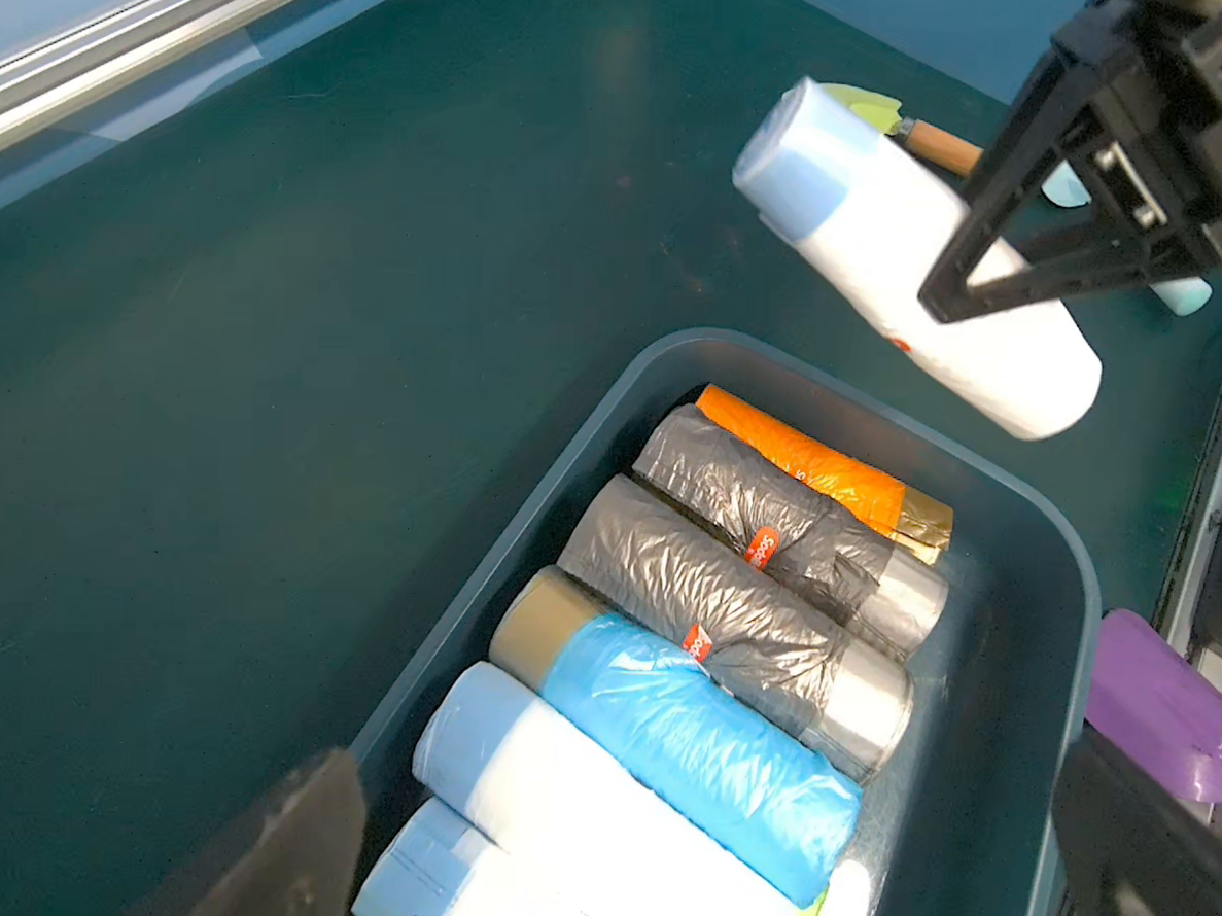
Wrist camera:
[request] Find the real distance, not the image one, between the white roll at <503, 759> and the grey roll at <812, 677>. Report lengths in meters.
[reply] 0.118
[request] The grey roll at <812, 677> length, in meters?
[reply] 0.148
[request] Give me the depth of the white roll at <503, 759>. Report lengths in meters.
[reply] 0.252
